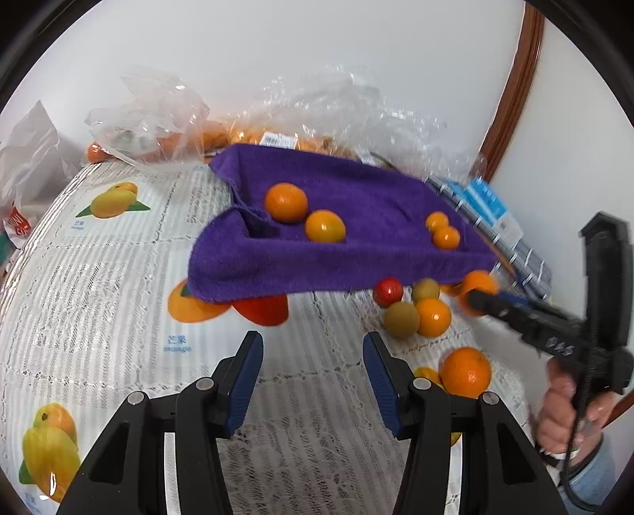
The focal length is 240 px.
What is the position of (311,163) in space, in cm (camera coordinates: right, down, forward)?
(-0.2, -15.2, 30.9)

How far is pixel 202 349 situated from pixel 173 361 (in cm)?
1.9

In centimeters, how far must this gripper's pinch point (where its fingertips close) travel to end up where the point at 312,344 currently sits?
2.1

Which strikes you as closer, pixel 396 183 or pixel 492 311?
pixel 492 311

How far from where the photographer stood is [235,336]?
0.452 ft

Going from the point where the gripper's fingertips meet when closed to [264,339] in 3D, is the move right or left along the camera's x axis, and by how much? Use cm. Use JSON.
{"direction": "left", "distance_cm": 2.9}

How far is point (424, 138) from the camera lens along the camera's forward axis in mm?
461

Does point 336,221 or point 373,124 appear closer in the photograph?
point 336,221

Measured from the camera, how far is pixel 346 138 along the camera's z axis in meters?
0.394

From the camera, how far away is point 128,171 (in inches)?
8.90

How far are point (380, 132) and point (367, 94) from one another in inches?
3.51

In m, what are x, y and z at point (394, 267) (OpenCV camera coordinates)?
(0.067, -0.006, 0.191)

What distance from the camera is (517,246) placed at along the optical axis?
1.310 ft

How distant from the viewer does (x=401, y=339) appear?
0.171 m

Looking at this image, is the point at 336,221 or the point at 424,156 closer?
the point at 336,221

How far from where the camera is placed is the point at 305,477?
0.089m

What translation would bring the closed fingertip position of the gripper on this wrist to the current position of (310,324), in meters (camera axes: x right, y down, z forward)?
(-0.002, -0.002, 0.030)

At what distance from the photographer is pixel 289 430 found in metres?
0.107

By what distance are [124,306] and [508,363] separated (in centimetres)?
34.0

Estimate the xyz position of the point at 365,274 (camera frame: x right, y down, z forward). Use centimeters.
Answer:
(4.0, 0.0, 18.4)

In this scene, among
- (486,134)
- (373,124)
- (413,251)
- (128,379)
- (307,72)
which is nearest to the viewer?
(128,379)

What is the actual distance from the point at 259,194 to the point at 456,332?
24.4 centimetres

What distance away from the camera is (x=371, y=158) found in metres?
0.395

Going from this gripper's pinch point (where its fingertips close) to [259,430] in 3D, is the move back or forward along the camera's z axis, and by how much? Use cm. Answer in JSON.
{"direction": "back", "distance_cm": 2.8}

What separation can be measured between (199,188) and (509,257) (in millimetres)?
448

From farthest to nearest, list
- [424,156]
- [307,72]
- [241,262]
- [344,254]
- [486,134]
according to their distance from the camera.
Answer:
[486,134], [424,156], [307,72], [344,254], [241,262]

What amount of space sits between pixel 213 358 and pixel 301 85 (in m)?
0.459
